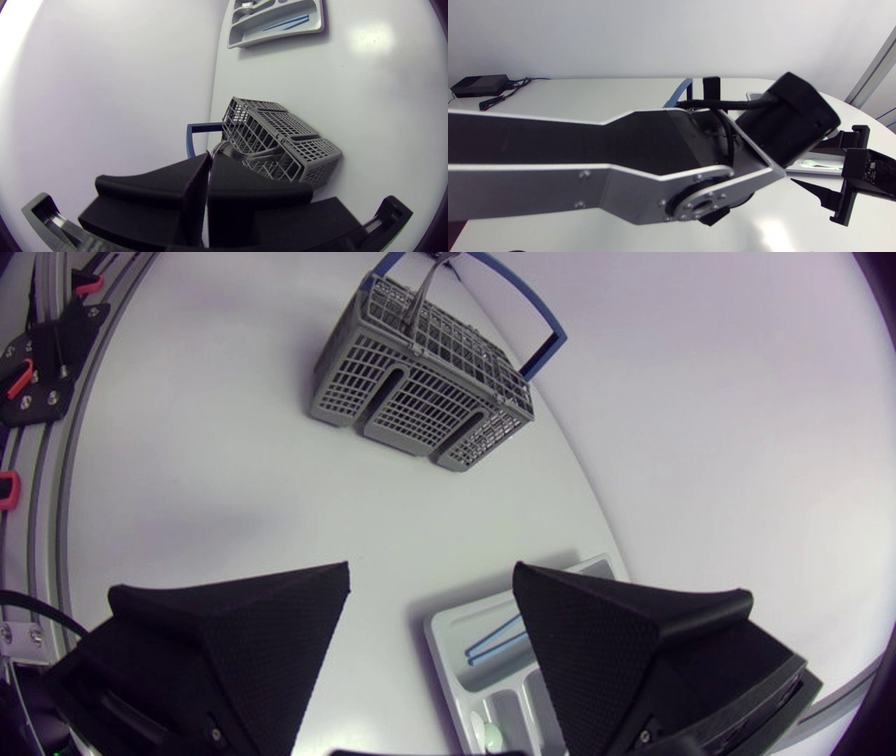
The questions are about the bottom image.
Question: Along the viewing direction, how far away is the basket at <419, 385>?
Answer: 28.5 cm

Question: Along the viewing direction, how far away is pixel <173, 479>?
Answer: 19.9 cm

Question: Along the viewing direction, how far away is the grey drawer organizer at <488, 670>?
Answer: 28.6 cm

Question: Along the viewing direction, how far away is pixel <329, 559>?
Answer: 25.9 cm

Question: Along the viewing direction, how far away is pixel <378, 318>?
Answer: 24.4 cm

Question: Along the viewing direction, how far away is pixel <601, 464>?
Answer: 68.5 cm

